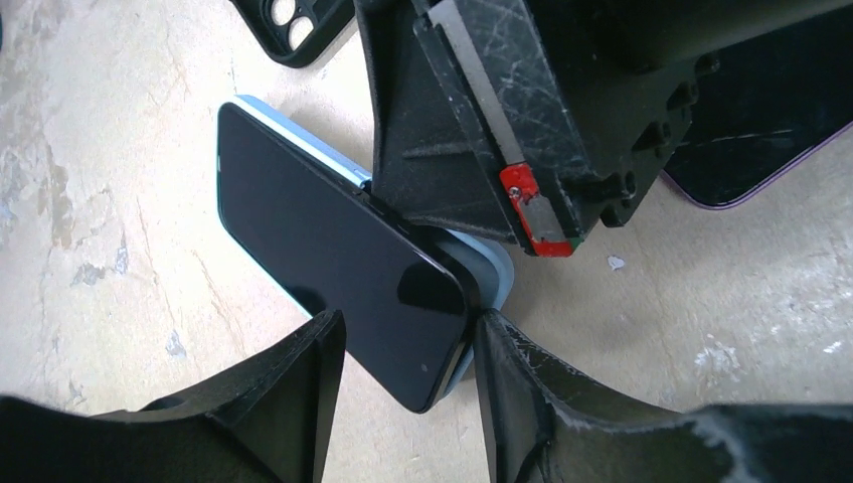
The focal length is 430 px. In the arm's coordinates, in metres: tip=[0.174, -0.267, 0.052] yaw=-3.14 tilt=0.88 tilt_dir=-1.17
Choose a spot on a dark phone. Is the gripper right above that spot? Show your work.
Dark phone: at (353, 262)
Spot straight below the gripper: (410, 318)
Gap right in the image ≈ -0.025 m
Gap up in the image ≈ 0.018 m
Image right, in the arm's axes = (cos(yaw), sin(yaw)) = (cos(-3.14), sin(-3.14)) = (-1.000, -0.002)
Image up, in the arm's axes = (-sin(yaw), cos(yaw)) = (0.002, -1.000)
Move = gap right × image right + gap up × image up = -0.025 × (-1.000, -0.002) + 0.018 × (0.002, -1.000) = (0.025, -0.018) m
New position = tip + move = (0.174, -0.267) + (0.025, -0.018) = (0.199, -0.285) m
Length of the move = √(0.025² + (-0.018)²) = 0.031 m
Lined up (within 0.02 m)? 0.031 ≥ 0.02, so no
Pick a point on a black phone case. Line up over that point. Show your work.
Black phone case: at (274, 37)
Spot straight below the gripper: (410, 318)
Gap right in the image ≈ -0.091 m
Gap up in the image ≈ 0.122 m
Image right, in the arm's axes = (cos(yaw), sin(yaw)) = (cos(-3.14), sin(-3.14)) = (-1.000, -0.002)
Image up, in the arm's axes = (-sin(yaw), cos(yaw)) = (0.002, -1.000)
Move = gap right × image right + gap up × image up = -0.091 × (-1.000, -0.002) + 0.122 × (0.002, -1.000) = (0.091, -0.122) m
New position = tip + move = (0.174, -0.267) + (0.091, -0.122) = (0.265, -0.389) m
Length of the move = √(0.091² + (-0.122)²) = 0.152 m
Lined up to begin with (within 0.02 m)? 0.152 ≥ 0.02, so no
